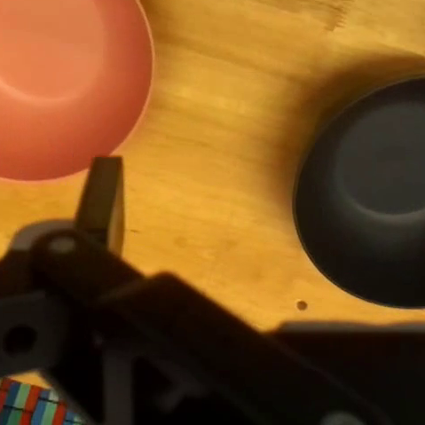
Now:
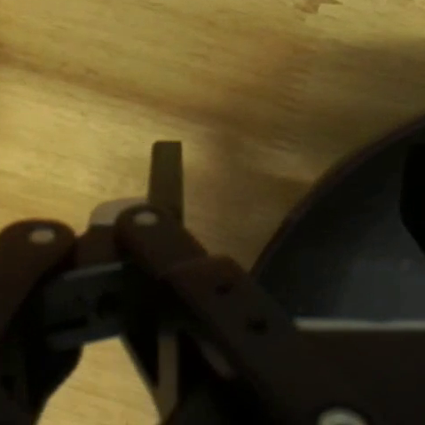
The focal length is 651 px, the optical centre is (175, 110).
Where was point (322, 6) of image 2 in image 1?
[336, 28]
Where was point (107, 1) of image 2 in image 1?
[239, 22]
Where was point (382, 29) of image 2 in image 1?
[360, 39]
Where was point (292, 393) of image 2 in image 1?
on the gripper
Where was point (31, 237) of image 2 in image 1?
on the gripper
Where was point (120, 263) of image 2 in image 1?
on the gripper
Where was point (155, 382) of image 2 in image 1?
on the gripper
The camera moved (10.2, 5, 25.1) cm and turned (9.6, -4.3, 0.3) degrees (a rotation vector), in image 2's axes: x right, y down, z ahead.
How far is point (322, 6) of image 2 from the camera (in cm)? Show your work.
Same point in image 1: (336, 28)
Lens distortion: small
Without the rotation = (336, 28) rotated by (-9.6, 4.3, -0.3) degrees = (388, 136)
Parallax in y = 136 - 6 = 130 px
Pixels from centre = 136 - 110 = 26 px
Depth = (focal length * move down - pixels from centre * move ahead) / parallax = (651 * 5 - 26 * 25.1) / 130 = (3255 - 652.6) / 130 = 2602.4 / 130 = 20.0 cm
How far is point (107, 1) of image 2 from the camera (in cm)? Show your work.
Same point in image 1: (239, 22)
Lens distortion: small
Without the rotation = (239, 22) rotated by (-9.6, 4.3, -0.3) degrees = (288, 131)
Parallax in x = 288 - 107 = 181 px
Pixels from centre = 288 - 175 = 113 px
Depth = (focal length * move right - pixels from centre * move ahead) / parallax = (651 * 10.2 - 113 * 25.1) / 181 = (6640.2 - 2836.3) / 181 = 3803.9 / 181 = 21.0 cm
